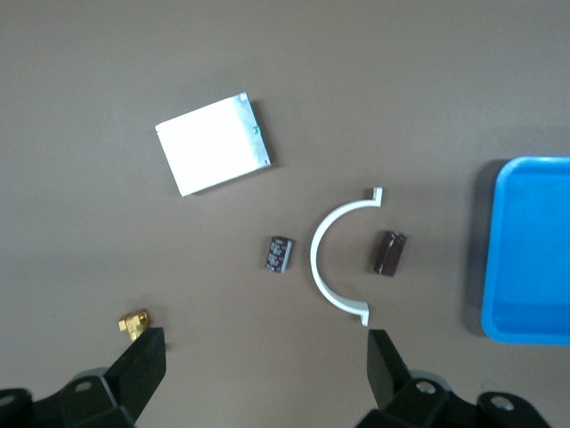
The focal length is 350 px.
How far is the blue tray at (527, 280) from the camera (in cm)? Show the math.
Physical size ≈ 26.2 cm
Opposite edges: (525, 157), (525, 342)
Size in the image = 342 - 157 = 185 px
Depth = focal length * physical size / size in the image = 350 * 26.2 / 185 = 49.6 cm
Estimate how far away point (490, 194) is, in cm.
49.2
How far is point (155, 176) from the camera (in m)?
0.505
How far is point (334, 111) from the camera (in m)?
0.484
